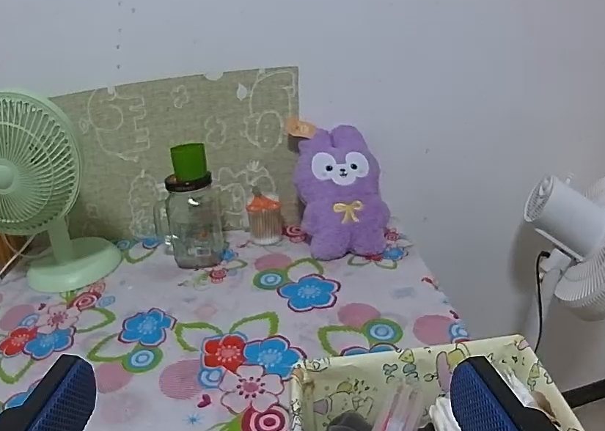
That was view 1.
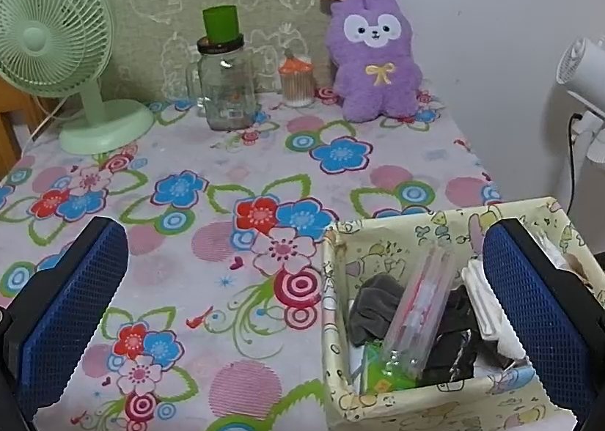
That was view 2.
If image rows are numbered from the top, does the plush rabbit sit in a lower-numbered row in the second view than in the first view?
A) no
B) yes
B
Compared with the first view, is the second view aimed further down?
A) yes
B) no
A
